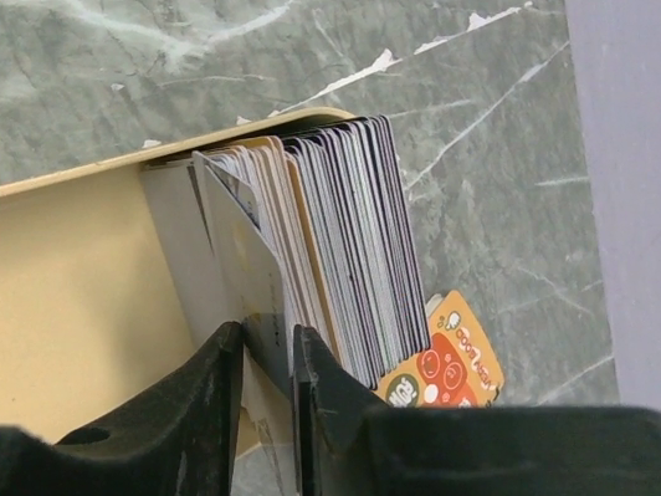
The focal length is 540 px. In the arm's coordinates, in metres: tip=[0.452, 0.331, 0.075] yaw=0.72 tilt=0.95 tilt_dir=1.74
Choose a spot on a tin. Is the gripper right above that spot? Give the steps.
Tin: pixel (1, 296)
Spot straight below the gripper: (186, 308)
Offset right in the image ≈ -0.057 m
Offset up in the image ≈ 0.009 m
Image right, in the arm's axes = (cos(yaw), sin(yaw)) = (cos(0.72), sin(0.72)) = (0.752, 0.659)
Image up, in the arm's axes = (-sin(yaw), cos(yaw)) = (-0.659, 0.752)
Move = offset right × image right + offset up × image up = -0.057 × (0.752, 0.659) + 0.009 × (-0.659, 0.752) = (-0.049, -0.031) m
New position = tip + move = (0.452, 0.331) + (-0.049, -0.031) = (0.403, 0.300) m
Length of the move = √((-0.049)² + (-0.031)²) = 0.058 m
Lined up (within 0.02 m)? 0.058 ≥ 0.02, so no
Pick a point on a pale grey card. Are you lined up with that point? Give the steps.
Pale grey card: pixel (232, 265)
Spot straight below the gripper: (186, 308)
Offset right in the image ≈ -0.010 m (as if seen from straight overhead; perspective puts the point's pixel right of the landing spot)
Offset up in the image ≈ 0.021 m
Image right, in the arm's axes = (cos(yaw), sin(yaw)) = (cos(0.72), sin(0.72)) = (0.752, 0.659)
Image up, in the arm's axes = (-sin(yaw), cos(yaw)) = (-0.659, 0.752)
Move = offset right × image right + offset up × image up = -0.010 × (0.752, 0.659) + 0.021 × (-0.659, 0.752) = (-0.021, 0.009) m
New position = tip + move = (0.452, 0.331) + (-0.021, 0.009) = (0.431, 0.340) m
Length of the move = √((-0.021)² + 0.009²) = 0.023 m
Lined up (within 0.02 m)? 0.023 ≥ 0.02, so no
